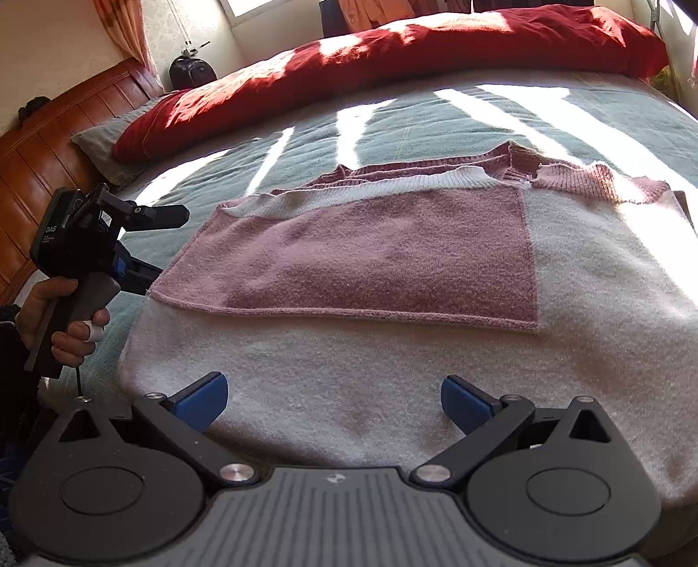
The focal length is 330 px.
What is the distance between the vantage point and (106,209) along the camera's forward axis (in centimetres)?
19.0

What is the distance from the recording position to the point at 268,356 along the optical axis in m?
0.196

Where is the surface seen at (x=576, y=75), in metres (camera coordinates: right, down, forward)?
(0.491, -0.453, 0.485)

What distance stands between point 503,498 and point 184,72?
2.168 metres

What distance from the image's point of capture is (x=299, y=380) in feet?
0.586

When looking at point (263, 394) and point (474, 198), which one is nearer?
point (263, 394)

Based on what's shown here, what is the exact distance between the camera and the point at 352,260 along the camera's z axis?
0.718ft

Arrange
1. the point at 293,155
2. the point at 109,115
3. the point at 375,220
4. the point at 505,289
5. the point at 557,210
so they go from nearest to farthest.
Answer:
the point at 505,289 < the point at 557,210 < the point at 375,220 < the point at 293,155 < the point at 109,115

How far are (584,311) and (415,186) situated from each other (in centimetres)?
15.9

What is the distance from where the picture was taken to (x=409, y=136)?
0.402 metres

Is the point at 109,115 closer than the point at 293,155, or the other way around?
the point at 293,155

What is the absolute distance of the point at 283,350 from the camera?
7.69 inches

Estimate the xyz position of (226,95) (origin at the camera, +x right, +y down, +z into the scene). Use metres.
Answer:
(-0.339, -0.538, 0.793)

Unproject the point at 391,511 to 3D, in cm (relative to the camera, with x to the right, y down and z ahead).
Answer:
(0.7, 3.7, 4.5)

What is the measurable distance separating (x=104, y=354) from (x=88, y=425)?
30.0 centimetres

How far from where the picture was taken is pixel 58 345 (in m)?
0.199

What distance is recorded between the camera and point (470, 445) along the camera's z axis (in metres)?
0.063

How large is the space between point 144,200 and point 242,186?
406 millimetres

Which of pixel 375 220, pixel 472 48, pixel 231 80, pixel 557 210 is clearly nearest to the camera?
pixel 557 210

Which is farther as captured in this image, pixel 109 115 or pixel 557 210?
pixel 109 115

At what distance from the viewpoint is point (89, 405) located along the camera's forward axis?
0.207ft

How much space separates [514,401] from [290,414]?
0.120 metres

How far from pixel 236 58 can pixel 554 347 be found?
111.87 inches
